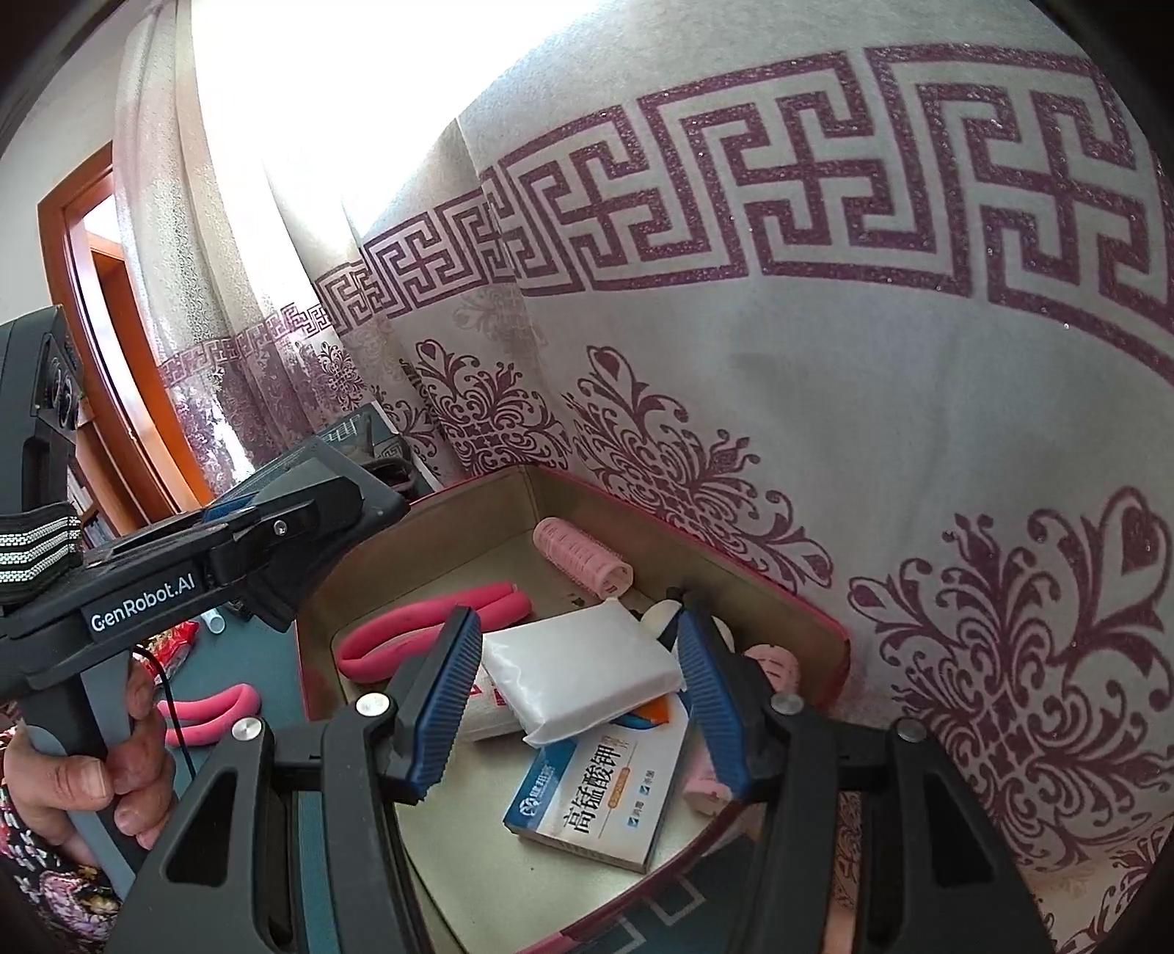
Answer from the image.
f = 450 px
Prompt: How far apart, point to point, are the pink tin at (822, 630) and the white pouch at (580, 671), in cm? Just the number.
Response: 9.2

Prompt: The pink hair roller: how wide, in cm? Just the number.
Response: 2.7

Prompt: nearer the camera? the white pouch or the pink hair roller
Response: white pouch

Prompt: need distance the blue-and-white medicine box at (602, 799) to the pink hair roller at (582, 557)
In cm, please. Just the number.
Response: 13.9

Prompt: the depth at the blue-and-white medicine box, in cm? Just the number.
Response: 13.5

